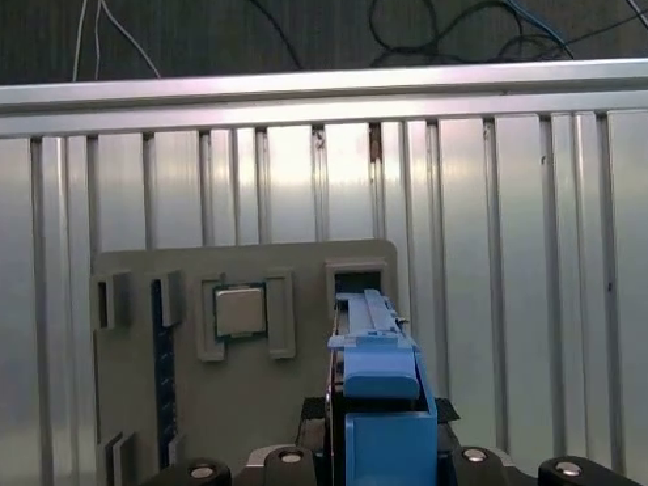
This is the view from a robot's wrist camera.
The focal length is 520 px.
depth check: point column 551, row 45 vs point column 540, row 298, which is farther
Answer in a sentence.
Point column 551, row 45 is the farther one.
Checking: how far is point column 236, row 136 from point column 540, row 298? Tell me briefly.
Looks like 24.1 cm.
Assess if point column 381, row 252 is at a larger distance from the camera than point column 187, row 60. Reply YES or NO.
NO
What's the camera depth reading for point column 236, row 136? Answer in a sentence.
I'd estimate 36.5 cm.
